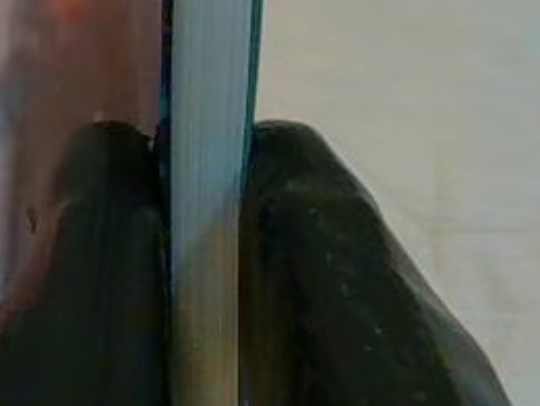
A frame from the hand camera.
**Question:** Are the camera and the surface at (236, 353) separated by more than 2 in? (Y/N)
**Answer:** Y.

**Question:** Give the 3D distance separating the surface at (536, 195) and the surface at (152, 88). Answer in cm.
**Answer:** 31.7 cm.

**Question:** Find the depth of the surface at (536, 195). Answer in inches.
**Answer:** 14.9 in.

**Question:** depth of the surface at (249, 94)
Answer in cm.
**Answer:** 8.2 cm.

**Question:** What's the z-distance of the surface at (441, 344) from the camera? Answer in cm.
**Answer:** 6.8 cm.

